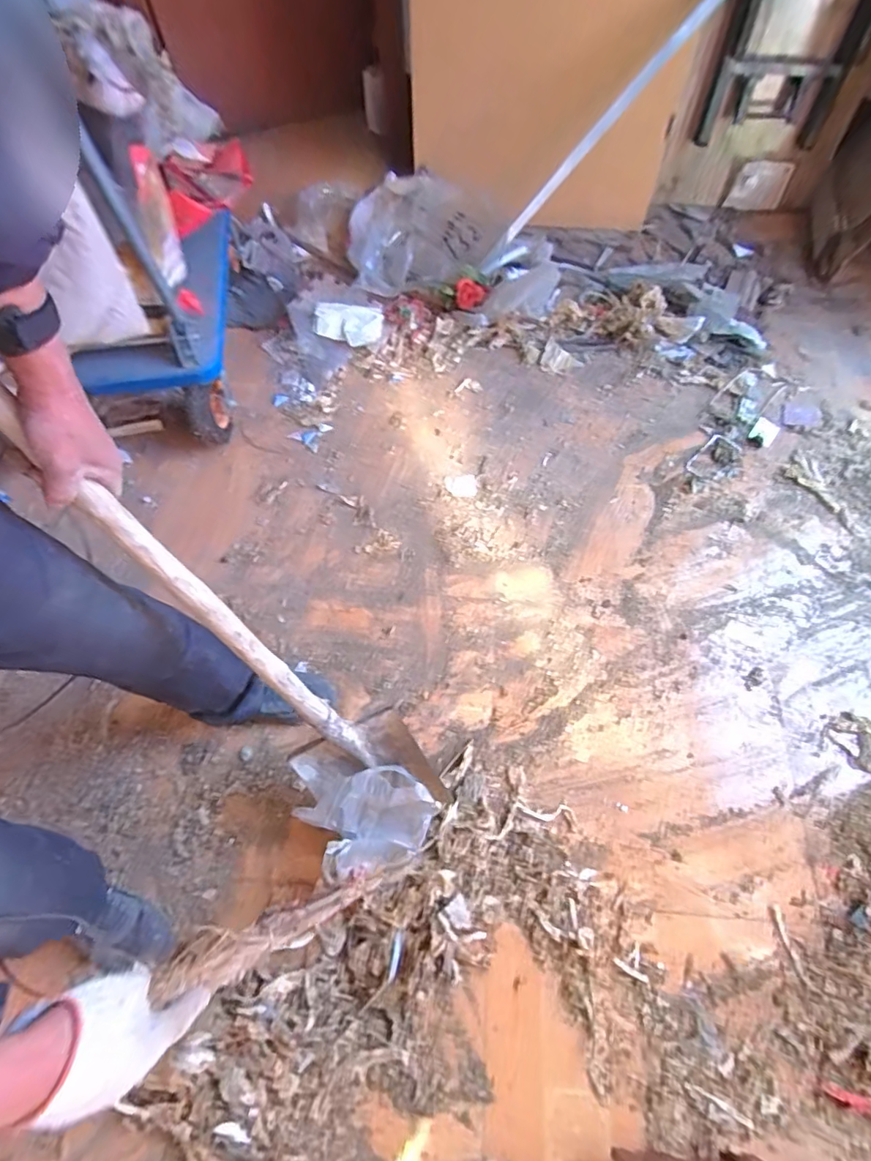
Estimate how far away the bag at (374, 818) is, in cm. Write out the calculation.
Opposite edges: (293, 813), (438, 813)
Actual size ≈ 24.3 cm
Size in pixels = 438 - 293 = 145 px
Focal length ≈ 520 px
Distance from the camera = focal length · actual size / size in pixels = 520 · 24.3 / 145 = 87.1 cm
